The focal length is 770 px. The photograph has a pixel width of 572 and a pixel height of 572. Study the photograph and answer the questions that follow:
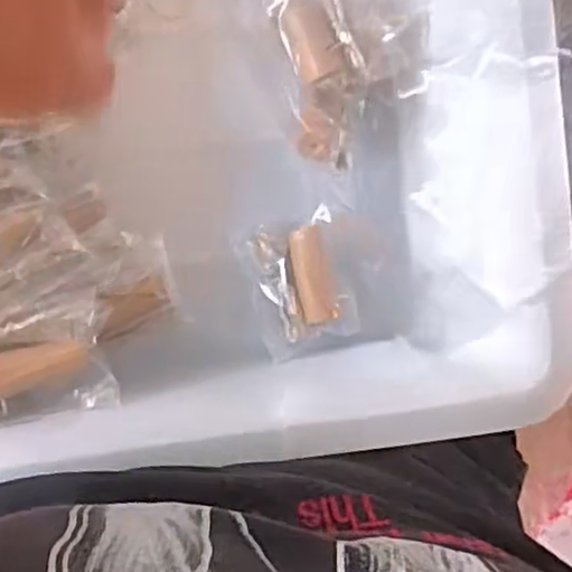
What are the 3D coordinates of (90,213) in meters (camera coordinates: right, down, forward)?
(-0.097, -0.035, 0.366)

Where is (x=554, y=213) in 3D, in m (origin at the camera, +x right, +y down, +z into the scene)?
(0.105, -0.029, 0.328)

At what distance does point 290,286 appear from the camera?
0.40 m

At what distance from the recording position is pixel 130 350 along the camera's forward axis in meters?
0.39

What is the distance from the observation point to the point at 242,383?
380mm

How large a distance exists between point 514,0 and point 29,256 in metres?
0.23

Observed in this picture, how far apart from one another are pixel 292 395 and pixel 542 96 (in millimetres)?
168

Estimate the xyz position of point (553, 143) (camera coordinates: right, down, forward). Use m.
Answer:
(0.104, -0.056, 0.326)

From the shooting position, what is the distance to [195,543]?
0.21 meters

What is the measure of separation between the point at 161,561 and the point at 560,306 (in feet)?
0.66

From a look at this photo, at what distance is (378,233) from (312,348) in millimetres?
72

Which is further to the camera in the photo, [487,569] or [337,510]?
[337,510]

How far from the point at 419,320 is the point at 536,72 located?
0.13 meters

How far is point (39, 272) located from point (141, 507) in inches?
5.89

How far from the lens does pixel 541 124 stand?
328 millimetres

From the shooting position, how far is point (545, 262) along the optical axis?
0.33m

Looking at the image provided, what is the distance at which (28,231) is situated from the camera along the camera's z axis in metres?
0.34

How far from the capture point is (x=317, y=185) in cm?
41.5

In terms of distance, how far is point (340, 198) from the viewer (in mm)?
417
